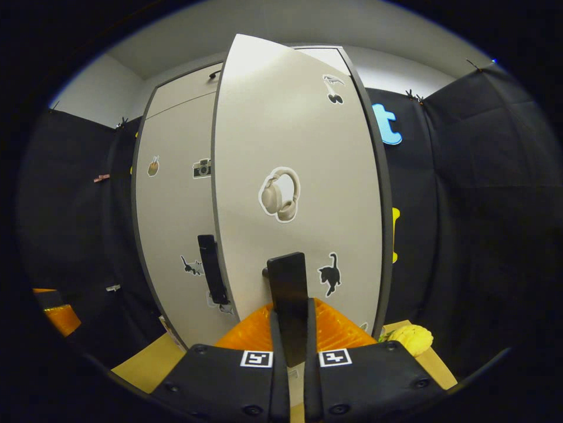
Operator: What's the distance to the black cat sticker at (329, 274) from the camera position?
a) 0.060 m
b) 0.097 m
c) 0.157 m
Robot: c
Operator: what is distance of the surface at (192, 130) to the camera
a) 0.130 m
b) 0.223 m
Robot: b
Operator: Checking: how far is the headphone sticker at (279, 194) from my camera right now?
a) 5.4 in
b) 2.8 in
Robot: a
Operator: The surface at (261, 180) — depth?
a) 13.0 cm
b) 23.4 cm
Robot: a
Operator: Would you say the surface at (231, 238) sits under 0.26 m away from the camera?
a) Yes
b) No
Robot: a
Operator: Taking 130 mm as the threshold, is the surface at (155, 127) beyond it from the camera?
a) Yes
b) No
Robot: a
